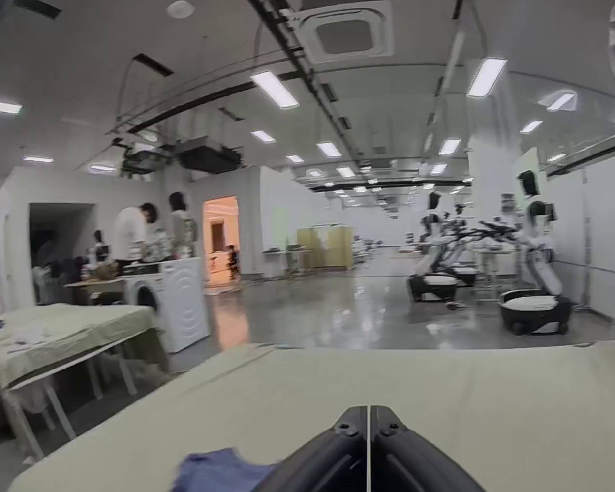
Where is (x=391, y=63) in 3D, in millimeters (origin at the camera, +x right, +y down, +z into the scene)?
(1703, -4405, 5594)

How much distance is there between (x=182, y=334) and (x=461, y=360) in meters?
2.473

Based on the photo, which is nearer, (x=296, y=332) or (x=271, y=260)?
(x=296, y=332)

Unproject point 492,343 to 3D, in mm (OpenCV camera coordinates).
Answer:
(1556, 808, 1912)

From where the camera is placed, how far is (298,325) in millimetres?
3188

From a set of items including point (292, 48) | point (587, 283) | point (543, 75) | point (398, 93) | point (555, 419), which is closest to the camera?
point (555, 419)

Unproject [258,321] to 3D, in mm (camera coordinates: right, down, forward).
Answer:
(-653, 950, 3514)

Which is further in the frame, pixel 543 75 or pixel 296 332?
pixel 543 75

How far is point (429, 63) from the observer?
5.282 m

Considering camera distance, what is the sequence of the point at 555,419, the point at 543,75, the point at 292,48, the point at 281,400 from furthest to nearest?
the point at 543,75, the point at 292,48, the point at 281,400, the point at 555,419

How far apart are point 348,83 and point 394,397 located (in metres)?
7.728

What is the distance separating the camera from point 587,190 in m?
2.112

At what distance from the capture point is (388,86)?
6.539 metres

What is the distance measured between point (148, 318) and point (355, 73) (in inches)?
271.11

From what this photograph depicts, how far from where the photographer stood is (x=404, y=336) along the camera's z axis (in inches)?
95.57

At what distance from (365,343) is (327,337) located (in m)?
0.457

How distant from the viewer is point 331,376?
843 millimetres

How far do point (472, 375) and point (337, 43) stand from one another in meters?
3.586

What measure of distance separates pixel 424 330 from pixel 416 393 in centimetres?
208.9

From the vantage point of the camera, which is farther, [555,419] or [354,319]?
[354,319]

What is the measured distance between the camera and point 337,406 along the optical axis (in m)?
0.648

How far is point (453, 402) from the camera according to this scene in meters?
0.572

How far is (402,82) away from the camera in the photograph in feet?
20.560
